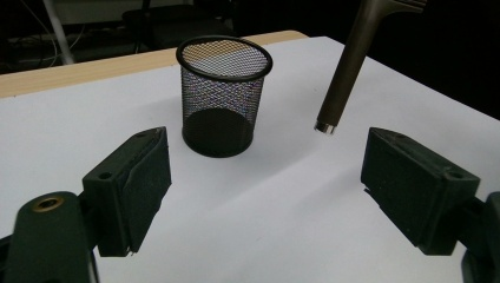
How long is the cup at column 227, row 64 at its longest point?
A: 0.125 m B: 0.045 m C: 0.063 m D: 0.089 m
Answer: A
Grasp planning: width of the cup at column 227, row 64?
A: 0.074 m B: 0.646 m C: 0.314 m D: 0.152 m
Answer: A
